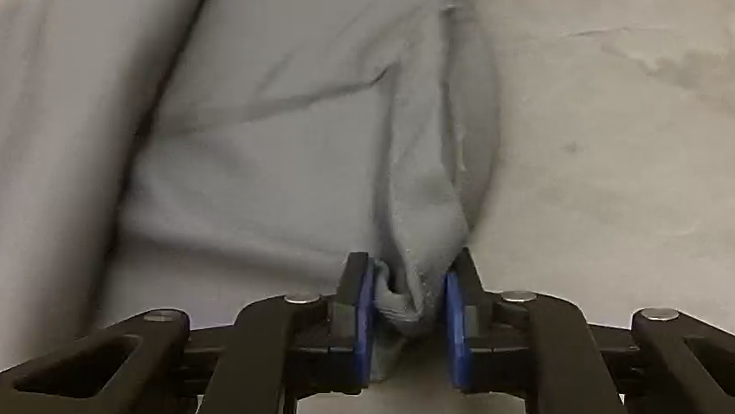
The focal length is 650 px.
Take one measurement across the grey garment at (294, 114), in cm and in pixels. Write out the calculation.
True size ≈ 11.6 cm
Opposite edges: (157, 108), (496, 124)
Size in the image = sqrt((496 - 157)^2 + (124 - 108)^2) = 339 px
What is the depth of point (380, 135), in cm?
19.1
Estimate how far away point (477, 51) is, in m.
0.232
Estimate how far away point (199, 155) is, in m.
0.195
